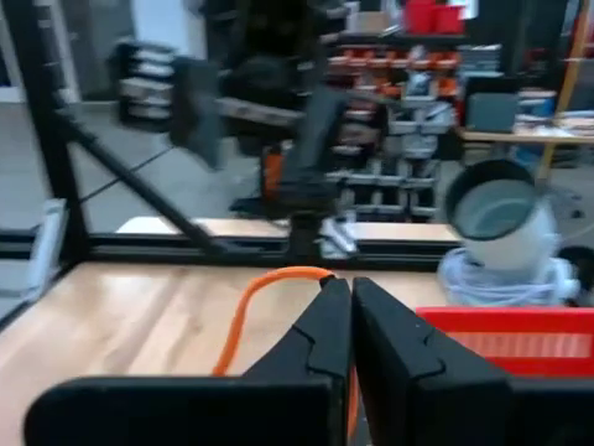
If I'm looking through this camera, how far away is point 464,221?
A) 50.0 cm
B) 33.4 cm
A
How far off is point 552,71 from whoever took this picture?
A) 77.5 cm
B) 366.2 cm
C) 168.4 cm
B
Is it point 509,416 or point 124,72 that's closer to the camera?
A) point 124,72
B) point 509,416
B
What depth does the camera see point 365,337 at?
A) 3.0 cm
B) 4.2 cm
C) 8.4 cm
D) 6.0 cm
C
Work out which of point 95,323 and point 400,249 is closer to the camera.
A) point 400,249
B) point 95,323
B
